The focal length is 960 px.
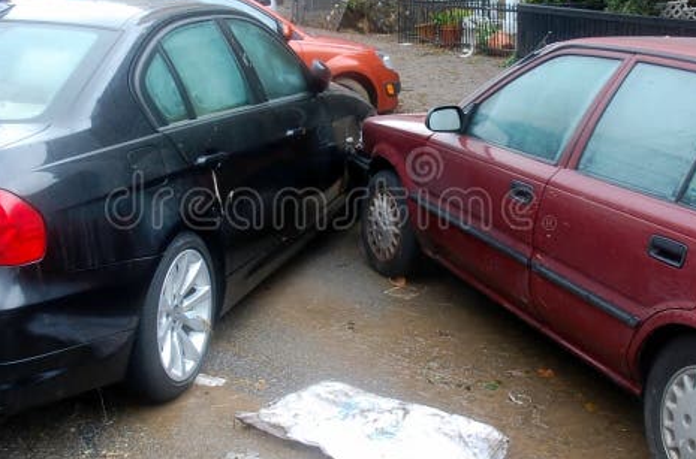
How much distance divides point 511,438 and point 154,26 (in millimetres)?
2324

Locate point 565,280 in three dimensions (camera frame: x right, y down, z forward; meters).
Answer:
(0.85, 0.20, 3.80)

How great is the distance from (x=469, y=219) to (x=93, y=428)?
6.44ft

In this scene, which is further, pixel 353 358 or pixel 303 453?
pixel 353 358

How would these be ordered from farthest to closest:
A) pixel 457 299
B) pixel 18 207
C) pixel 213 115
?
pixel 457 299
pixel 213 115
pixel 18 207

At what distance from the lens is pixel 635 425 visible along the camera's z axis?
3946mm

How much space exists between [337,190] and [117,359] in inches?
111

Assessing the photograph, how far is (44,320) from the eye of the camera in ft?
10.6

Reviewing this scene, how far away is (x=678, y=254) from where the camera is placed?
3187 millimetres

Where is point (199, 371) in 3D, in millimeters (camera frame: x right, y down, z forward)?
(-656, 627, 4248)

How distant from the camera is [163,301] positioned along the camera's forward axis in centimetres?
382

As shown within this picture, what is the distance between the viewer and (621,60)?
3951mm

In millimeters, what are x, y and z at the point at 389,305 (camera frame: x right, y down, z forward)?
(226, 412, 5208)

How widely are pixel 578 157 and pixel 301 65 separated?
224cm

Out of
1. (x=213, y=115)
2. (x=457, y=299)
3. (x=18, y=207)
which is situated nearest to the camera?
(x=18, y=207)

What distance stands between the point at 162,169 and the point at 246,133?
899 mm

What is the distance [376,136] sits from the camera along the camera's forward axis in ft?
18.4

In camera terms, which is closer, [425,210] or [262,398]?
[262,398]

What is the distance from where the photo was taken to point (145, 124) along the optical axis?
3865 mm

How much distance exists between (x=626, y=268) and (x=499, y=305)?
5.01ft

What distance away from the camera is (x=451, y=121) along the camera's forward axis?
15.8ft

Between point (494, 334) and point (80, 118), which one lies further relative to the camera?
point (494, 334)

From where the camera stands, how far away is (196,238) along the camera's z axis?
4.08m
